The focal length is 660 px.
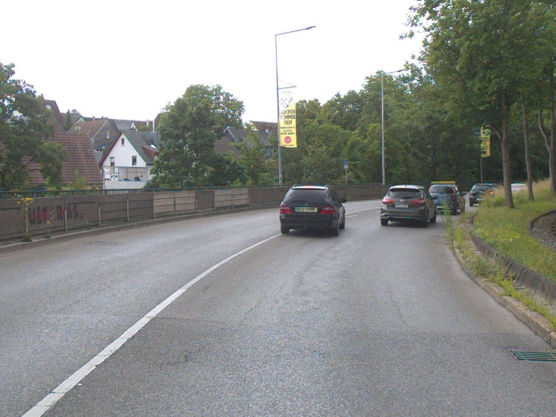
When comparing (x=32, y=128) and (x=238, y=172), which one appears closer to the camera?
(x=32, y=128)

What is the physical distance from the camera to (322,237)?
767 inches

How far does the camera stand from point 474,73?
96.2 ft

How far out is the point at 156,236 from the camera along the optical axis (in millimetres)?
18816

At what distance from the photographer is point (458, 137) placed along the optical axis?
7687 centimetres

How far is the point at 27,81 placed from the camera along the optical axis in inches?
1174

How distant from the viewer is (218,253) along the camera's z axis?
1491 cm

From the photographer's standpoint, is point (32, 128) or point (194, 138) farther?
point (194, 138)

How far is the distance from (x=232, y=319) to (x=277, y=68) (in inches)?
1382

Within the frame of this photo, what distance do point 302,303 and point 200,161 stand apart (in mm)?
36241

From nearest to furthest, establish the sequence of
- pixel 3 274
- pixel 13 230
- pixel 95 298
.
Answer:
pixel 95 298, pixel 3 274, pixel 13 230

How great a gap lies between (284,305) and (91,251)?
7.29 m

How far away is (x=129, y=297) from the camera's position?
911 cm

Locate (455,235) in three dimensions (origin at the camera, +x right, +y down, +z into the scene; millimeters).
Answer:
(5088, 728, 18787)

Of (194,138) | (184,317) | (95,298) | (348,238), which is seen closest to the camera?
(184,317)

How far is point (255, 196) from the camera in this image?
3481cm

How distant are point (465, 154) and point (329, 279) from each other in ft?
231

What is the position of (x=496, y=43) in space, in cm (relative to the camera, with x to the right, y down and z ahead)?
(861, -619, 2570)

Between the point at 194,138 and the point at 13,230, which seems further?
the point at 194,138

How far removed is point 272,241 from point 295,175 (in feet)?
138

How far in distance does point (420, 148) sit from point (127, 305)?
72.4 m

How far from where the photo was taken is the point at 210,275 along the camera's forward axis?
11.3 m

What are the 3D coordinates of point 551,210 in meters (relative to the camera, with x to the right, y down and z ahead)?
(13.41, 0.11, 32.11)
